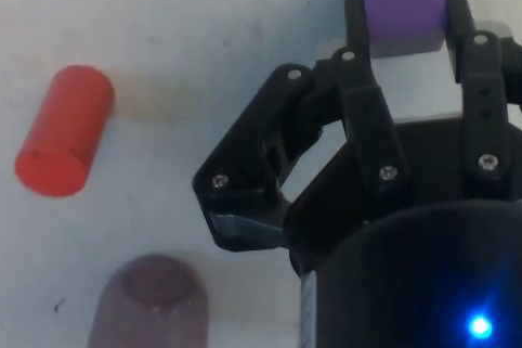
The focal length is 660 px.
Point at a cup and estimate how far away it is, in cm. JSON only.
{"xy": [145, 314], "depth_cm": 38.2}
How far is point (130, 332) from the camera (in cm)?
36.8
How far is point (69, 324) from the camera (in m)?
0.441
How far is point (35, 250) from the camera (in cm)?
39.8
